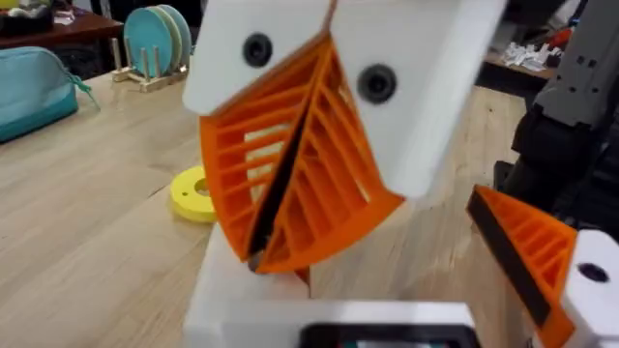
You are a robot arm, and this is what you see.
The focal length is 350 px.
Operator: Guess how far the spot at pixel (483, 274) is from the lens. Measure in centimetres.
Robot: 37.6 centimetres
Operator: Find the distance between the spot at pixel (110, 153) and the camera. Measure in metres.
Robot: 0.466 metres
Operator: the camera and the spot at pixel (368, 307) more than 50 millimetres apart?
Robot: yes
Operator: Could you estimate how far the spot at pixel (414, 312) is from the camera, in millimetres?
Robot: 99 millimetres
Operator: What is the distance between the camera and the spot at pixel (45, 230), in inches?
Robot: 13.8 inches
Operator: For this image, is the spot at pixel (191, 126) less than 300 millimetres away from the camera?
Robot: no
